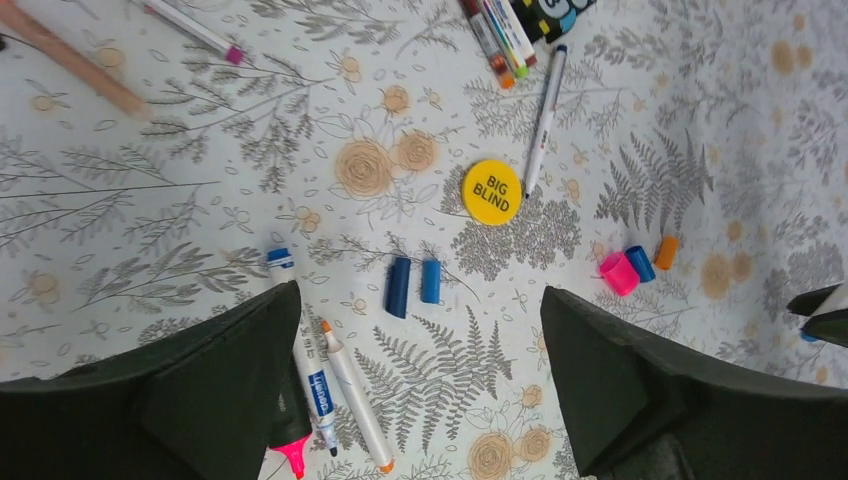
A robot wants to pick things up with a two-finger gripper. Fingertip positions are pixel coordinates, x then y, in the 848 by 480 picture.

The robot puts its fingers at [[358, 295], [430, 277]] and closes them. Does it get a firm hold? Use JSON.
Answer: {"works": false, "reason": "blocked"}

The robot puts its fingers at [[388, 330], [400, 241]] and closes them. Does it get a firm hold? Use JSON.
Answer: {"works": true}

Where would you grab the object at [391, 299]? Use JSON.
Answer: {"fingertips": [[383, 347], [410, 226]]}

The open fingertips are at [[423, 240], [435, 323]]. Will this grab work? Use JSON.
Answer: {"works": true}

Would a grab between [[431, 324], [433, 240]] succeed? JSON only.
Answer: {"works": true}

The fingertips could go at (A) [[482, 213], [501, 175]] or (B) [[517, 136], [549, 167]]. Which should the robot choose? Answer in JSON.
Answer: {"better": "B", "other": "too_narrow"}

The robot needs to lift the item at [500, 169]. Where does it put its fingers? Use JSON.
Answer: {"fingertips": [[519, 130], [549, 161]]}

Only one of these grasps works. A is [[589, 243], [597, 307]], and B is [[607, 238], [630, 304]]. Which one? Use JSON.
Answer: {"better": "B", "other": "slips"}

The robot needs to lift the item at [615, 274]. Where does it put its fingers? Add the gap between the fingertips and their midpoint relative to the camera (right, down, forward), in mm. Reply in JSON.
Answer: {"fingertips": [[612, 240], [631, 298]], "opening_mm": 55, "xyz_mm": [172, 22, 376]}

